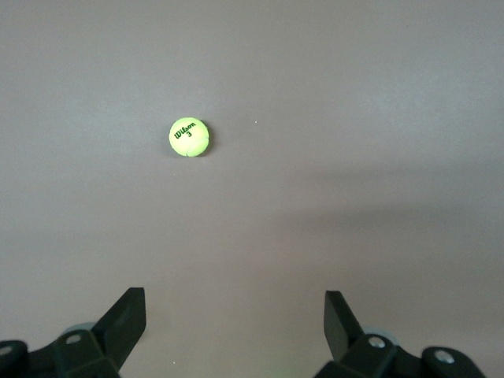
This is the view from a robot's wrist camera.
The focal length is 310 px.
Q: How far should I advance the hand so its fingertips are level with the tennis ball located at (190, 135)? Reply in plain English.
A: Along the gripper's pointing direction, the tennis ball located at (190, 135) lies ahead of the fingertips by 366 millimeters.
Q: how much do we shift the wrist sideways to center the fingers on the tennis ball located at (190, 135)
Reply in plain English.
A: Taken left-right from the claw, the tennis ball located at (190, 135) is located 99 millimeters left.
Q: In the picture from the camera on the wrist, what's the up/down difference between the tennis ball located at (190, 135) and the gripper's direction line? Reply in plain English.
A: In the eye-in-hand camera, the up/down gap between the gripper's aim and the tennis ball located at (190, 135) is 127 millimeters up.
